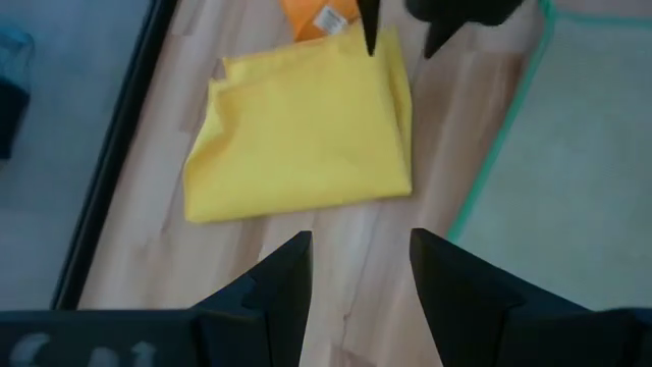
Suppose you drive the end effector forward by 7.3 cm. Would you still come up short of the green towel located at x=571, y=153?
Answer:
yep
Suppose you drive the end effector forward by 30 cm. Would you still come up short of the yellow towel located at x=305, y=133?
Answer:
nope
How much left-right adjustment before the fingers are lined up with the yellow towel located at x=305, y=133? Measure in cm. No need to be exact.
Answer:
3 left
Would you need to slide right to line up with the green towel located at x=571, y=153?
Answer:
yep
